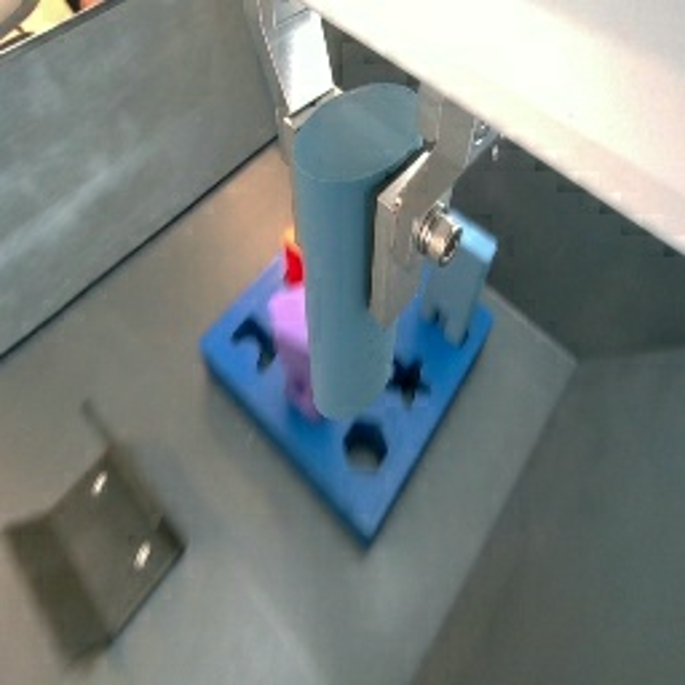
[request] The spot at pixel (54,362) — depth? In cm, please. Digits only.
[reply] 48.0
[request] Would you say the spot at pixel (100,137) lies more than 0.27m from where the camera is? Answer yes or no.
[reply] yes
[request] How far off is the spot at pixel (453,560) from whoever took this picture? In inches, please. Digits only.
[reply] 15.7
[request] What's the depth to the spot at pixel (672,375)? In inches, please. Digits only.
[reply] 15.5
